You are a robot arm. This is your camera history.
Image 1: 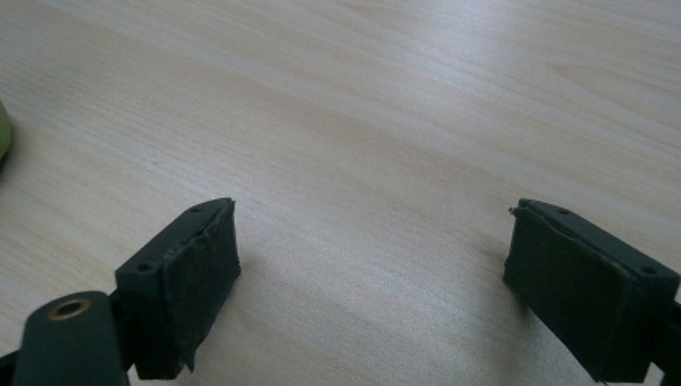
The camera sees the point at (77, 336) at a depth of 49 millimeters.
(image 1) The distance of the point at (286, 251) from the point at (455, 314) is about 52 millimeters.
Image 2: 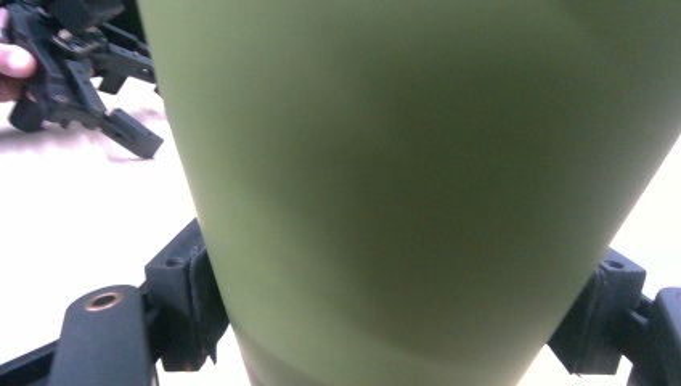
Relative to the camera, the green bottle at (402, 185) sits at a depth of 40 millimeters.
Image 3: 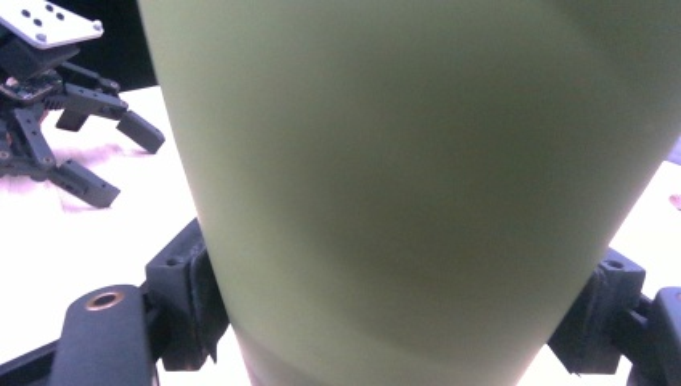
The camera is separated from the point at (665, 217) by 304 millimeters.
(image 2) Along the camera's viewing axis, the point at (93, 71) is 298 millimeters out.
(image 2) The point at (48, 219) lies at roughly 218 millimeters from the camera.
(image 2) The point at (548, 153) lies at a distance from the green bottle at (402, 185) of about 16 millimeters.
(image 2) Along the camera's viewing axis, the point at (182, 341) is 70 millimeters out.
